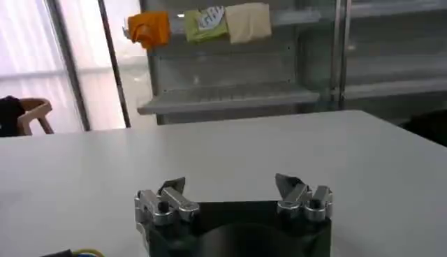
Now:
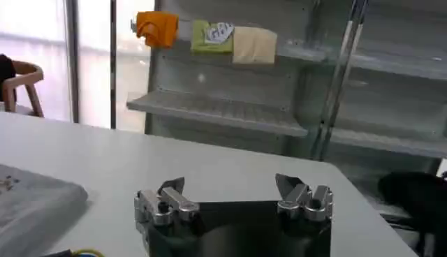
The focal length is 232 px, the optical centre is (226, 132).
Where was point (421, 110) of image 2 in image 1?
[430, 48]
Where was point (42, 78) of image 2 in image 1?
[51, 108]
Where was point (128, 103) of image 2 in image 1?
[138, 109]
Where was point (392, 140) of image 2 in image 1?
[407, 83]
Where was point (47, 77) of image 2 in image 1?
[55, 106]
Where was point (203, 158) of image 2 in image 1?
[229, 130]
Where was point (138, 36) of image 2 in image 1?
[133, 42]
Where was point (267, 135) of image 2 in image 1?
[279, 111]
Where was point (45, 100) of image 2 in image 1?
[58, 130]
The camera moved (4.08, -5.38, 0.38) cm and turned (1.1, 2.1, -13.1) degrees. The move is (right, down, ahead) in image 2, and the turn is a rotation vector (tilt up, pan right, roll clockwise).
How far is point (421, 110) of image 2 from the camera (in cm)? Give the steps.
Same point in image 1: (430, 48)
Lens distortion: small
Without the rotation = (430, 48) rotated by (-1.1, -2.1, 13.1) degrees = (427, 101)
Shift in y = 101 - 110 = -9 px, too small to triangulate
Estimated depth ≈ 142.9 cm
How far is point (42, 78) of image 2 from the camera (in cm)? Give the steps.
Same point in image 1: (51, 108)
Lens distortion: small
Without the rotation = (51, 108) rotated by (-1.1, -2.1, 13.1) degrees = (48, 71)
Shift in y = 71 - 78 = -7 px, too small to triangulate
Estimated depth ≈ 151.7 cm
